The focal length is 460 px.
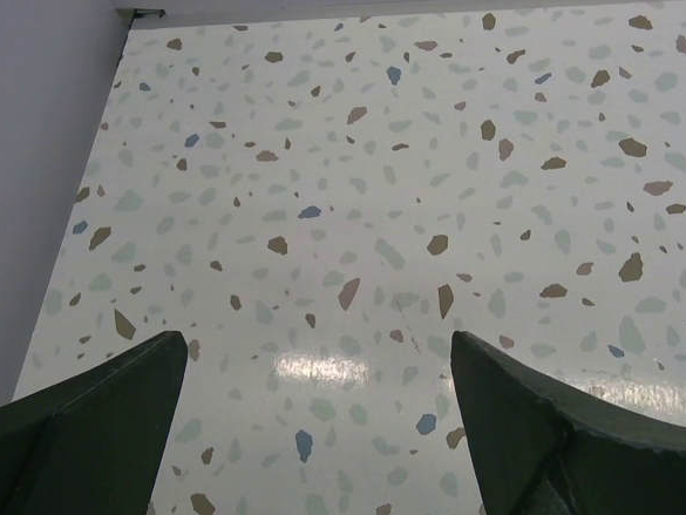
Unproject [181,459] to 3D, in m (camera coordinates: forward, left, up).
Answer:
(0.337, 0.121, -0.151)

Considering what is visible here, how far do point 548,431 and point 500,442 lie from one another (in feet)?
0.084

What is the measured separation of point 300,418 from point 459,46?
355 millimetres

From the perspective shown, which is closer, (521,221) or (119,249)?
(521,221)

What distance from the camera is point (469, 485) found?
30.0 cm

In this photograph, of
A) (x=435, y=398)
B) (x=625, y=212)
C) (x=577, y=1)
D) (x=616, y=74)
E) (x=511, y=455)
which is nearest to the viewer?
(x=511, y=455)

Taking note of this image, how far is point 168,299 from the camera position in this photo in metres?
0.384

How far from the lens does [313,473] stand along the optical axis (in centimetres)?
31.9

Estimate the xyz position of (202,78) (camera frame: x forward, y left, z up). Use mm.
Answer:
(464, 143, 182)

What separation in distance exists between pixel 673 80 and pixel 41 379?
22.97 inches

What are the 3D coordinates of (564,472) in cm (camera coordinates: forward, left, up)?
(7.4, -3.7, -3.6)

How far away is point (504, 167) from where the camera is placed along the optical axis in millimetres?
376

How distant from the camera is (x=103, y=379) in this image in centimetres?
9.9

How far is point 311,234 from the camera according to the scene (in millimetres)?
383

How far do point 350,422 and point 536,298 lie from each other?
0.538 feet

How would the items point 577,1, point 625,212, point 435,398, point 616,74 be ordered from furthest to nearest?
point 577,1, point 616,74, point 625,212, point 435,398

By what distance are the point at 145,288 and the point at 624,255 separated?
1.257ft

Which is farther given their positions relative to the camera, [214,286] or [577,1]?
[577,1]

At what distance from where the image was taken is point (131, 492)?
0.108 meters

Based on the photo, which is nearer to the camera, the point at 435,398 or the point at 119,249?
the point at 435,398

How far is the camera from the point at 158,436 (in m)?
0.124

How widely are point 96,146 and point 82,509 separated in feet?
1.464

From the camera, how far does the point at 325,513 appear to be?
0.309 m
